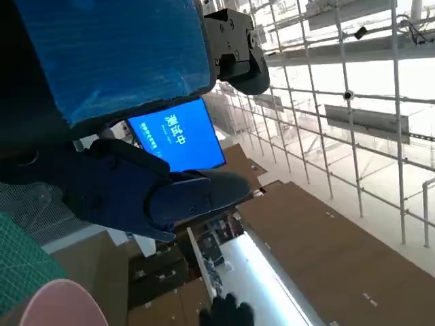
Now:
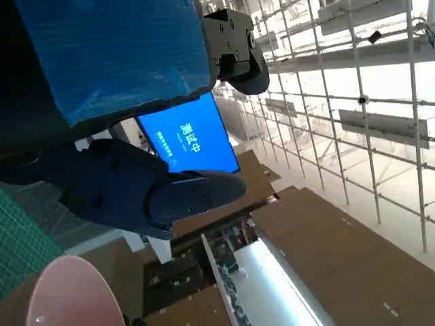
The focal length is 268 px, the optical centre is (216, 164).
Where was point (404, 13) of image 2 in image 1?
[389, 10]
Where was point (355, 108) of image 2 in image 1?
[340, 103]
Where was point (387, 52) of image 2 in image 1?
[372, 49]
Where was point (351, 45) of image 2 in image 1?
[337, 40]
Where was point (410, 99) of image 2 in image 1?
[393, 95]
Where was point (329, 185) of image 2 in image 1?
[314, 179]
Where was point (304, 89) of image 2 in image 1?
[291, 84]
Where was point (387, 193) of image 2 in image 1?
[369, 187]
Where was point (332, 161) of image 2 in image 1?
[317, 156]
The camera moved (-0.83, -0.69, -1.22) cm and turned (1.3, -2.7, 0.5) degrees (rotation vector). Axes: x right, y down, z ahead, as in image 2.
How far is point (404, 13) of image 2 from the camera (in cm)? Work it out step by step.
Match in image 1: (389, 10)
Lens distortion: small
With the camera's turn undone = (389, 10) rotated by (-1.3, 2.7, -0.5) degrees = (404, 12)
Parallax in y = 12 - 13 = -1 px, too small to triangulate
Estimated depth ≈ 216.1 cm
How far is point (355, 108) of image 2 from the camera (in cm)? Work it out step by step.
Match in image 1: (340, 103)
Lens distortion: small
With the camera's turn undone = (340, 103) rotated by (-1.3, 2.7, -0.5) degrees = (354, 107)
Parallax in x = 354 - 355 = -1 px, too small to triangulate
Estimated depth ≈ 316.2 cm
